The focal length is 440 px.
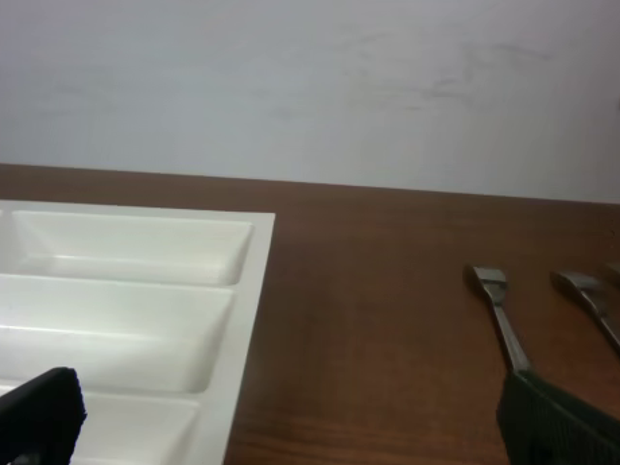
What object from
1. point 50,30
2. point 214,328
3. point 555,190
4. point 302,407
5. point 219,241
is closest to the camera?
point 302,407

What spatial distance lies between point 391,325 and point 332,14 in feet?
1.25

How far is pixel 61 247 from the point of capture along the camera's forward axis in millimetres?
431

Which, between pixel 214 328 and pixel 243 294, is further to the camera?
pixel 214 328

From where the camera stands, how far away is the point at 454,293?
41.7 cm

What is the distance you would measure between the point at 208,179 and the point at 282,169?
0.11m

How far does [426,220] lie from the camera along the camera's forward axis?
0.55 metres

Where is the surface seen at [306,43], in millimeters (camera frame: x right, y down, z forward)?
(-5, -237, 548)

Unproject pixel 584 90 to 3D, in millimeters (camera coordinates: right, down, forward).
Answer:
(339, -176, 557)

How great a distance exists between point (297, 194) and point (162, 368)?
1.085 ft

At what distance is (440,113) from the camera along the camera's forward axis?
22.90 inches

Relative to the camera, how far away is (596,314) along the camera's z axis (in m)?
0.39

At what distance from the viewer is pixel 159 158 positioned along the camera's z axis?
2.071ft

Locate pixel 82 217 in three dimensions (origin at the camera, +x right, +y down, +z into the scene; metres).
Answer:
(-0.223, -0.015, 0.415)

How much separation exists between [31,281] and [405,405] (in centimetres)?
30.0

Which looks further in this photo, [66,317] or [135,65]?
[135,65]

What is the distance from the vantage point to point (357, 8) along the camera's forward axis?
0.53 metres

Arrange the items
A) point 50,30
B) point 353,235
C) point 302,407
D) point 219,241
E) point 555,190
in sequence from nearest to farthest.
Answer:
1. point 302,407
2. point 219,241
3. point 353,235
4. point 50,30
5. point 555,190

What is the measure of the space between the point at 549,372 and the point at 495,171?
34.6 centimetres

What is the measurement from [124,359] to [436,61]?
0.48 metres

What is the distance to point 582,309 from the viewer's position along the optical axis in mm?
405

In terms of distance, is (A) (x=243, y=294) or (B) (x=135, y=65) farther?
(B) (x=135, y=65)

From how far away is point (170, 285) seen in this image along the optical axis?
13.06 inches
